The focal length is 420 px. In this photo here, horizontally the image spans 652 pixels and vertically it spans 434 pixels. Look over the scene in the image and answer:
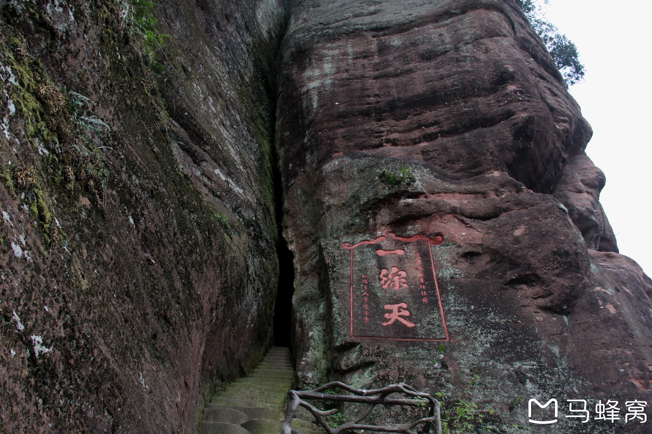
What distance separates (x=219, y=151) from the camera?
22.7 feet

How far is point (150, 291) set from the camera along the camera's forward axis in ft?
12.0

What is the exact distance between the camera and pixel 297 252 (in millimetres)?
7824

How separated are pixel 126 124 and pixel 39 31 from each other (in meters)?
0.95

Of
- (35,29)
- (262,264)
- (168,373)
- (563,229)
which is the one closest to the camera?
(35,29)

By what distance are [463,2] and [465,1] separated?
0.06 m

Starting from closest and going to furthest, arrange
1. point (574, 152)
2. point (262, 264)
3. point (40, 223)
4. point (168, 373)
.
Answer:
point (40, 223)
point (168, 373)
point (262, 264)
point (574, 152)

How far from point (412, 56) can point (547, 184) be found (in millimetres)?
3894

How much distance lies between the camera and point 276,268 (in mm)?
7844

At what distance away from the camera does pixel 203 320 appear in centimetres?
465

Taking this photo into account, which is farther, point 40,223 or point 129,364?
point 129,364

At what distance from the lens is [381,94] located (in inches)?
343

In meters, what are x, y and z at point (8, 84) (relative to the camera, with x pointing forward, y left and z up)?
(2.53, 1.92, 0.80)

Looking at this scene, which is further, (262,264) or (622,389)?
(262,264)

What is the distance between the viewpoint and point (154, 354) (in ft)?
11.5

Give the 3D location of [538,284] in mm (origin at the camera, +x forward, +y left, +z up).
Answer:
(5637, -2859, -914)

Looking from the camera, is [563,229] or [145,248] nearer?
[145,248]

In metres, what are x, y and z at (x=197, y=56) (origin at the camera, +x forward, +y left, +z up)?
(7.66, 2.35, 2.95)

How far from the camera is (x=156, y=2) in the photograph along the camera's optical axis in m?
6.93

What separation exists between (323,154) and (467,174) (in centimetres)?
272

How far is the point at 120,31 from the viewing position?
395 centimetres

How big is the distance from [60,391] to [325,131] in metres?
6.81

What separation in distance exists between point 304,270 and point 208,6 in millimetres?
6031
